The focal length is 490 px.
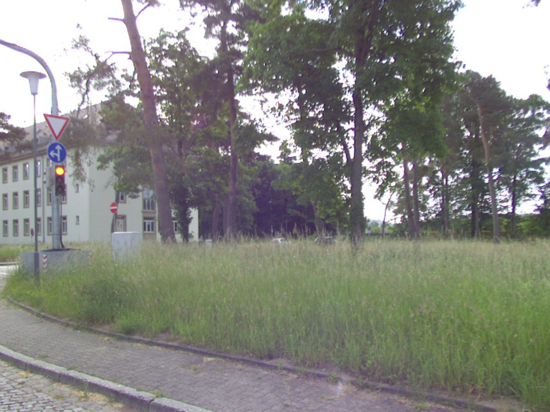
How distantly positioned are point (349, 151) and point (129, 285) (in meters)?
15.1

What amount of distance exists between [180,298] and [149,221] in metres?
52.6

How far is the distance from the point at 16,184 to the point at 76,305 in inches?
2390

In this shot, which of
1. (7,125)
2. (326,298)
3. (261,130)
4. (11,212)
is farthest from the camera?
(11,212)

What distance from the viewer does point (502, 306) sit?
15.4 feet

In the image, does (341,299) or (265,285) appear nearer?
(341,299)

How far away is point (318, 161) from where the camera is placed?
21427 mm

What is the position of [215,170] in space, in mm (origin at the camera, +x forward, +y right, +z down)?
(30276, -3724, -2148)

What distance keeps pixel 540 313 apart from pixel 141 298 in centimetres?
544

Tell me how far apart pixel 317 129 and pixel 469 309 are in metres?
16.3

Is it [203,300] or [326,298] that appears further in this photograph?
[203,300]

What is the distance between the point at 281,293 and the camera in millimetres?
6261

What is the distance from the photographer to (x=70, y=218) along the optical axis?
53.2 m

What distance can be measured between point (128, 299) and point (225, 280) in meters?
1.84

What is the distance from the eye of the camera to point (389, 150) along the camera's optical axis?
67.7 ft

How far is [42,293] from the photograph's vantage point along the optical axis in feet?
31.8

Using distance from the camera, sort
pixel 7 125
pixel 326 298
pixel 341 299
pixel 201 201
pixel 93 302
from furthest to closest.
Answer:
1. pixel 7 125
2. pixel 201 201
3. pixel 93 302
4. pixel 326 298
5. pixel 341 299

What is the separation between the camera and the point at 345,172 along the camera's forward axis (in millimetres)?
20764

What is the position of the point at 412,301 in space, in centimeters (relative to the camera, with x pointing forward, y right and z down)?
(534, 147, 100)

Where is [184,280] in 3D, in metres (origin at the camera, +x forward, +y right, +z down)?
(7.68, -1.46, 1.17)

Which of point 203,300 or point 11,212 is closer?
point 203,300

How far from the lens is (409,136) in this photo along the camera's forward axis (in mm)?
20043

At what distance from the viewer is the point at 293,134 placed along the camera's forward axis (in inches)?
932
